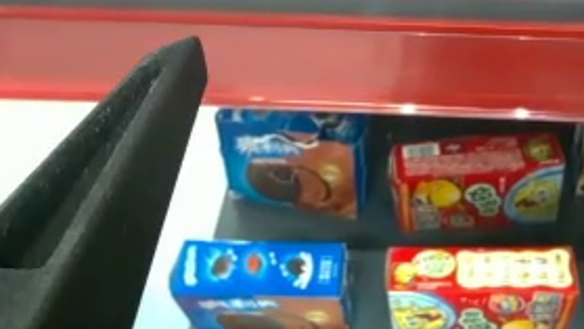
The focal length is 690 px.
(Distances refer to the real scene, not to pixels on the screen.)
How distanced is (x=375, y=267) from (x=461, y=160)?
11.7 cm

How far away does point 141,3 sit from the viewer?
0.928 feet

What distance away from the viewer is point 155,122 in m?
0.11

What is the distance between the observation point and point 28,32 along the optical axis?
295mm

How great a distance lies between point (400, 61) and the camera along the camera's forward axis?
26.5cm

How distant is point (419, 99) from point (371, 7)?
4.2 centimetres

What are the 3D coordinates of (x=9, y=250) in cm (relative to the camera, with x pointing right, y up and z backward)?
(-3.3, -1.0, -9.0)

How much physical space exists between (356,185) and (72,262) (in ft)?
1.64

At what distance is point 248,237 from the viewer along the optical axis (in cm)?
61.9

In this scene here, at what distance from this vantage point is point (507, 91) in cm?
26.3

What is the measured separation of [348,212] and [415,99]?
0.34 m

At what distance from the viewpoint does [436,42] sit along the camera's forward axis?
25.7 centimetres

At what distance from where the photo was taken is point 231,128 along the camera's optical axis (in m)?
0.56

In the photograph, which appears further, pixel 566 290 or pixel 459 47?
pixel 566 290

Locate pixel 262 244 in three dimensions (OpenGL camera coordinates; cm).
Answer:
(-2.0, -6.0, -55.5)

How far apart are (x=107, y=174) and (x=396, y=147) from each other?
0.47 m

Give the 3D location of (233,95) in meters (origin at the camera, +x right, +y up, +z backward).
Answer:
(-0.023, 0.029, -0.289)

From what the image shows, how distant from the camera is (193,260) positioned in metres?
0.56
